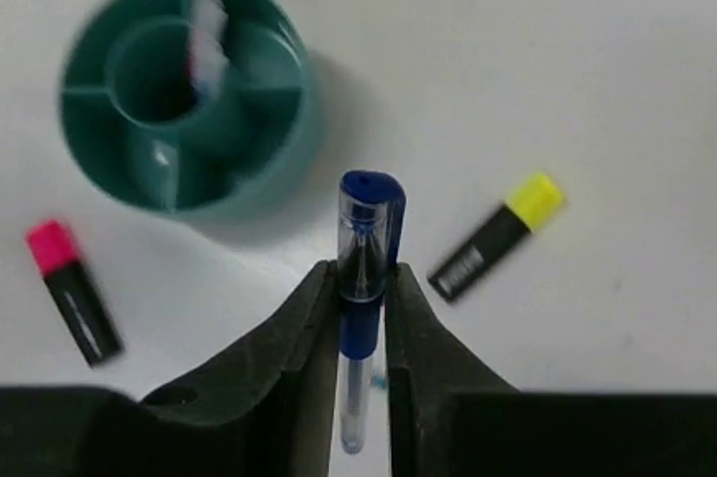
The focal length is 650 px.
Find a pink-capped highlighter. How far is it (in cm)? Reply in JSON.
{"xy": [50, 240], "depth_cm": 44.3}
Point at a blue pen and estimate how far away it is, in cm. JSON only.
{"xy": [370, 194], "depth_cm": 12.0}
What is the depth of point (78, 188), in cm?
46.4
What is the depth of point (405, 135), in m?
0.456
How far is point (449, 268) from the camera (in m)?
0.425
